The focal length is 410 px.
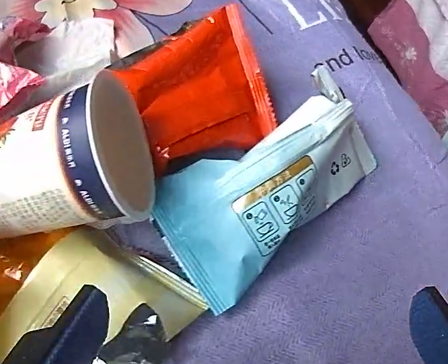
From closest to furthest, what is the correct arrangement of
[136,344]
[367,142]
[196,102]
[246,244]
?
[136,344]
[246,244]
[196,102]
[367,142]

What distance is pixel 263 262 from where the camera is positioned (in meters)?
0.18

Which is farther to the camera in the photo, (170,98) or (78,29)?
(78,29)

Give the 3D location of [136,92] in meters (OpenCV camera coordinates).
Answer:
(-0.040, -0.041, 0.184)

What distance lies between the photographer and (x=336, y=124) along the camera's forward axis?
19.9 centimetres

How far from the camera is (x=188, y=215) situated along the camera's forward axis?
18.4 cm

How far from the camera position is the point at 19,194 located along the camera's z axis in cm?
13.6

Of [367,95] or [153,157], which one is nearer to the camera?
[153,157]

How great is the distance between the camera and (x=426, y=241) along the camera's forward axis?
0.709ft

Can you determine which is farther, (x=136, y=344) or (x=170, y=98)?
(x=170, y=98)

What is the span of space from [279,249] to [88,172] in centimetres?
10.8

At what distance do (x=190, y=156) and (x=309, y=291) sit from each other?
0.09 m

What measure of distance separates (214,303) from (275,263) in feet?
0.13

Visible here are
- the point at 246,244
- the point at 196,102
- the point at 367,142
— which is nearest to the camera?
the point at 246,244

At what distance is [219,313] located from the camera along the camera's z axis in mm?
177

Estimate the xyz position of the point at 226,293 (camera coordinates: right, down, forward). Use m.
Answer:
(0.001, 0.049, 0.178)

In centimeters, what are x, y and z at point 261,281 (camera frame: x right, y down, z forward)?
(1.8, 4.7, 19.3)

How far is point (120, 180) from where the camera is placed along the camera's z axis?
140 millimetres

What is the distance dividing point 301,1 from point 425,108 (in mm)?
465

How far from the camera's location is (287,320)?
0.605ft

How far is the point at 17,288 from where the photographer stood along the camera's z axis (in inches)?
6.43

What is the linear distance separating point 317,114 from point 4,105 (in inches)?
6.21

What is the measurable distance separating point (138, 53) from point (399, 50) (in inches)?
25.52
